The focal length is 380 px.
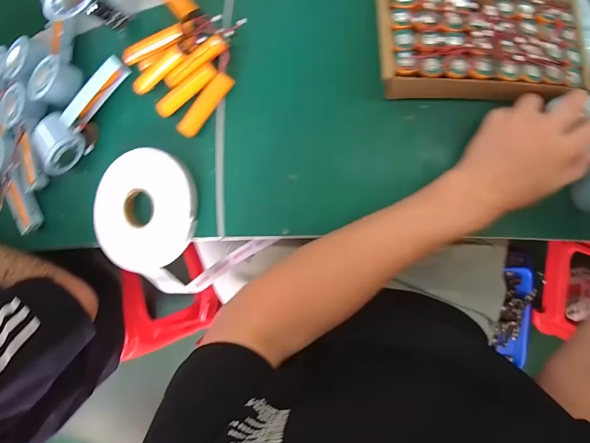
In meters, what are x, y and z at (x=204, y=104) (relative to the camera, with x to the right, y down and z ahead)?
(-0.099, -0.126, 0.390)

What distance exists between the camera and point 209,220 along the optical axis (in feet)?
1.356

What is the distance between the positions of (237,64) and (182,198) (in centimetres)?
15.5

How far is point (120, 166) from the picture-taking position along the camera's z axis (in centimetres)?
41.0

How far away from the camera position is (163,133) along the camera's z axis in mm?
411

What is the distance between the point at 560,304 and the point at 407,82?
2.875ft

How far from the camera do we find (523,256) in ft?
3.416

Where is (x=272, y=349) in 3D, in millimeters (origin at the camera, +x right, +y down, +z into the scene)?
(-20, 101, 295)

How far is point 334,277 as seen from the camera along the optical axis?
295 millimetres

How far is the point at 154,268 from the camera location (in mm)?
419

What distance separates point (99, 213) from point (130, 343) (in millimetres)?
491

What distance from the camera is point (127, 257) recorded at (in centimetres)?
42.2

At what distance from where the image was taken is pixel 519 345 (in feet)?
3.246

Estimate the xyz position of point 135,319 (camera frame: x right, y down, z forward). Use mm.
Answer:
(-383, 213, 825)

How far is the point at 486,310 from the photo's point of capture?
479 mm
